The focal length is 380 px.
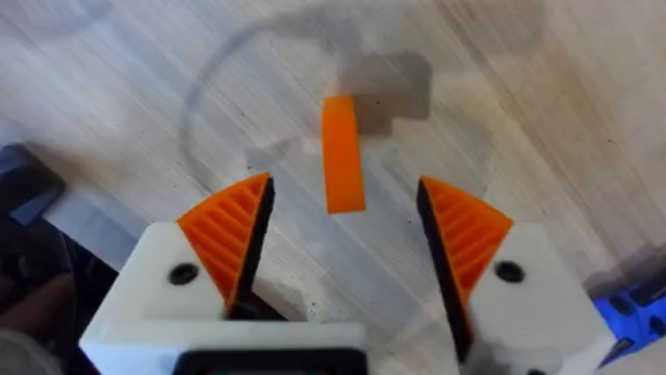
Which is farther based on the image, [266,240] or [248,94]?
[266,240]

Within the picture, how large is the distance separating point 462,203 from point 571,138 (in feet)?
0.533

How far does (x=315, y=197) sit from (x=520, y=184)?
157 mm

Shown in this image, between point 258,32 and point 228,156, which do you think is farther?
point 228,156

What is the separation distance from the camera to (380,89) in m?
0.262

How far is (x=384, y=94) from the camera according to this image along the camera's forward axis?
26.4cm

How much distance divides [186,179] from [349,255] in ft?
0.459

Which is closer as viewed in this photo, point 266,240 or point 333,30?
point 333,30

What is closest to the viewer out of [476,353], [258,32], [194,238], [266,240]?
[476,353]

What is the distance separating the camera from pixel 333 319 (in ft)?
1.110

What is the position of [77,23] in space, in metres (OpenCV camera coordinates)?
(-0.165, -0.101, 0.243)

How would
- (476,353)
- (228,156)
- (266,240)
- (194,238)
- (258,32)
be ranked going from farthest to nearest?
(266,240) > (228,156) > (258,32) > (194,238) > (476,353)

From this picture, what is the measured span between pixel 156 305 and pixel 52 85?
0.212m

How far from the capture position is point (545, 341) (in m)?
0.105

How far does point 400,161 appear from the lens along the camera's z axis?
283 millimetres

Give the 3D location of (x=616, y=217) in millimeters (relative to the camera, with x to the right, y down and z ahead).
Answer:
(223, 28, 304)

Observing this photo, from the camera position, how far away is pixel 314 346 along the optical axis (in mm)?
108

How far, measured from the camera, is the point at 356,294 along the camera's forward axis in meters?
0.329

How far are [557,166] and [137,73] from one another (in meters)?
0.306

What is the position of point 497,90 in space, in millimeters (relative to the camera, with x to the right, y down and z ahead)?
(111, -64, 264)

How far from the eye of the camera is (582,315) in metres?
0.115

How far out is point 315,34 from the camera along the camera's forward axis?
0.248 m

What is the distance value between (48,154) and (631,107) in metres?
0.418
